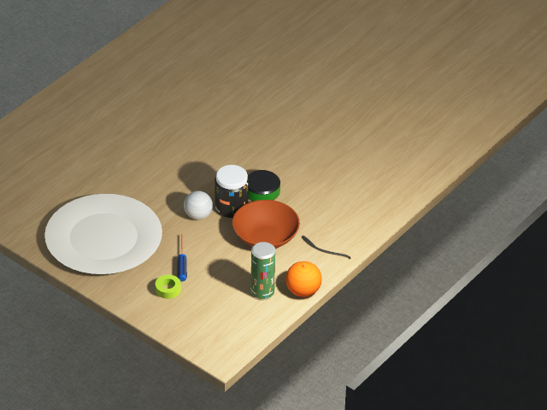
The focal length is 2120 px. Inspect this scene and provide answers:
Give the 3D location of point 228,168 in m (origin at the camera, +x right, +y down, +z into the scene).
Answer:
(-0.103, -0.084, 4.890)

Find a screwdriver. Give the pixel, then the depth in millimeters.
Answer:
(182,264), 4778 millimeters

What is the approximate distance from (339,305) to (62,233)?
4.140 ft

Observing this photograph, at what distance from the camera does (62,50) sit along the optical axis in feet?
22.055

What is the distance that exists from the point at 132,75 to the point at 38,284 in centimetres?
90.4

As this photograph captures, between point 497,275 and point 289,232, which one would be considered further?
point 289,232

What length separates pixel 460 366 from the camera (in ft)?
15.181

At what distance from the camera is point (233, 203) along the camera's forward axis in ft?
16.024

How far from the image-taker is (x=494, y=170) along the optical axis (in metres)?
6.337

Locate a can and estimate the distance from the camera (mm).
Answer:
(263, 185), 4953 mm

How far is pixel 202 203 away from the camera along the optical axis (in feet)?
15.980

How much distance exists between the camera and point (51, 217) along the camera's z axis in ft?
16.052

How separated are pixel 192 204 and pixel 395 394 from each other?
75.2 cm

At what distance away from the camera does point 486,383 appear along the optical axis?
15.779 feet

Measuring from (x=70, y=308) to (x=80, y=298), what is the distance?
3.781 ft

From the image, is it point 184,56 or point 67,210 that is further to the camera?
point 184,56

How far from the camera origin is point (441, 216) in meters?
6.185

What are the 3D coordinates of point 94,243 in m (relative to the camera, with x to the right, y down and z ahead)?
(-0.409, 0.089, 4.845)

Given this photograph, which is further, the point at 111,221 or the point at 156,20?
the point at 156,20
